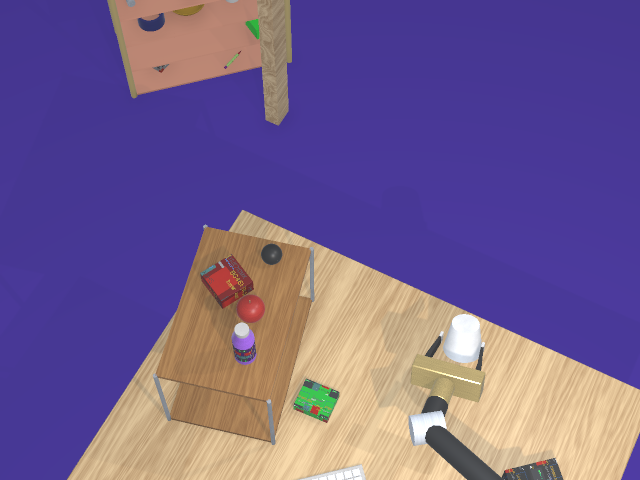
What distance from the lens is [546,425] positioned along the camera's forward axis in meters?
2.585

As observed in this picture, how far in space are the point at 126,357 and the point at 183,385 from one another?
0.988 m

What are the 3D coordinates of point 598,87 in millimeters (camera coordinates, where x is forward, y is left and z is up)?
(4099, -1020, 559)

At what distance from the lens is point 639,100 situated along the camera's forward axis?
406.9 centimetres

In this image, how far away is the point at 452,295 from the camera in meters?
3.675

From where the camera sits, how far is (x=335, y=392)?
2597 mm

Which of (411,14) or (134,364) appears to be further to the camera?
(411,14)

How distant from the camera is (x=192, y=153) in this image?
395.5cm

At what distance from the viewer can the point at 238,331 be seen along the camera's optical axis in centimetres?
228.0

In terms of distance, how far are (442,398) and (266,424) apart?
1.569 feet

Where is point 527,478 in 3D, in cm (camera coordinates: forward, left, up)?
(244.1, -45.3, -52.0)

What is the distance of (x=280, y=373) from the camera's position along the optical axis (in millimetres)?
2639

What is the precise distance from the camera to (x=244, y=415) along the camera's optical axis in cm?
258.7

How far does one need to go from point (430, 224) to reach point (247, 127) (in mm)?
754

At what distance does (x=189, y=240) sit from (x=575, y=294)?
4.254 ft

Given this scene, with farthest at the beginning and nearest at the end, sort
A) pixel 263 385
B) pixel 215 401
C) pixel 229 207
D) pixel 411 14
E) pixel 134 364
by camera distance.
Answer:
pixel 411 14
pixel 229 207
pixel 134 364
pixel 215 401
pixel 263 385

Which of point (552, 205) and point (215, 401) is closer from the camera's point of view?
point (215, 401)

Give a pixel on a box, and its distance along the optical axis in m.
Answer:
[316, 400], 2.587 m
